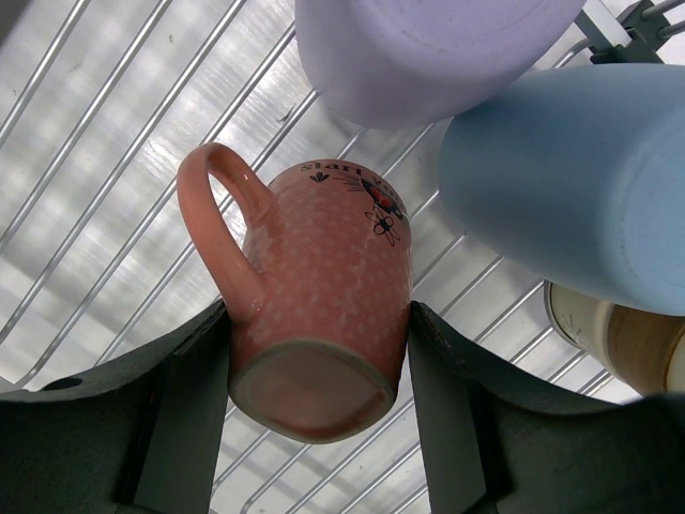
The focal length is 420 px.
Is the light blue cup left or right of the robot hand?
right
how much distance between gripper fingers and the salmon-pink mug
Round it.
0.04 metres
